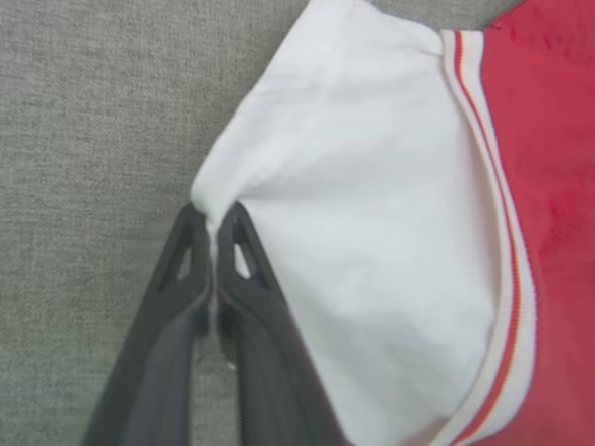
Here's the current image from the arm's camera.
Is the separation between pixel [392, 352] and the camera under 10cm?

No

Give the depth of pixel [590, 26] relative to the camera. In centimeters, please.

Maybe 21.1cm.

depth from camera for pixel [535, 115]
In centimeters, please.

19.6cm, roughly.

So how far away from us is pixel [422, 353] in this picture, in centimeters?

Roughly 15.3cm.

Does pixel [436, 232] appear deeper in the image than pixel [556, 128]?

No

